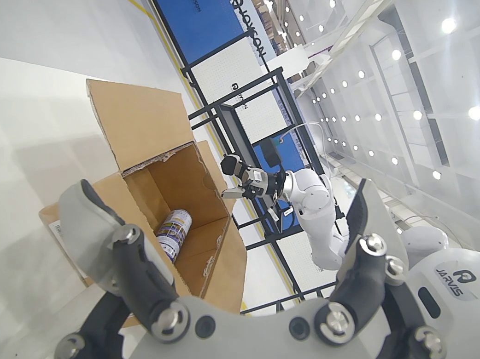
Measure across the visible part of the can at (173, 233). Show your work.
Actual size ≈ 6.1 cm
Edge pixels: (160, 227), (184, 238)
Apparent size = √((184 - 160)² + (238 - 227)²) = 26 px
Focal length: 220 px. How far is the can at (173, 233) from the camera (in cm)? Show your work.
Distance = focal length × actual size / apparent size = 220 × 6.1 / 26 = 51.6 cm
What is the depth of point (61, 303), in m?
0.287
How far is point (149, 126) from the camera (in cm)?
37.5
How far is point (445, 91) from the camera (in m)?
3.995
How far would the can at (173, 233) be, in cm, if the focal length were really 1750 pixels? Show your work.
Distance = focal length × actual size / apparent size = 1750 × 6.1 / 26 = 410.6 cm
